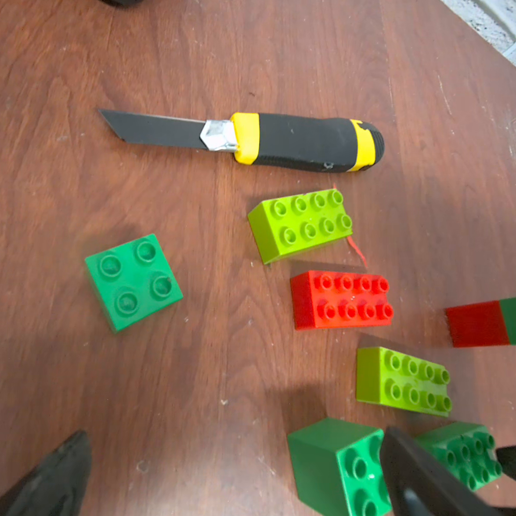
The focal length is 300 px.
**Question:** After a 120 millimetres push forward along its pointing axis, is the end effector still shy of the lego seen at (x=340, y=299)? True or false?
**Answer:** false

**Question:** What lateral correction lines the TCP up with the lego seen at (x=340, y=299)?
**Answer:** Roughly 61 millimetres right.

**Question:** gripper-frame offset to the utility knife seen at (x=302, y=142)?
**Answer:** It's 43 millimetres right, 70 millimetres up and 152 millimetres forward.

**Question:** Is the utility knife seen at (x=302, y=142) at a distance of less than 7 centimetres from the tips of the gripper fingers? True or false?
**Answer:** false

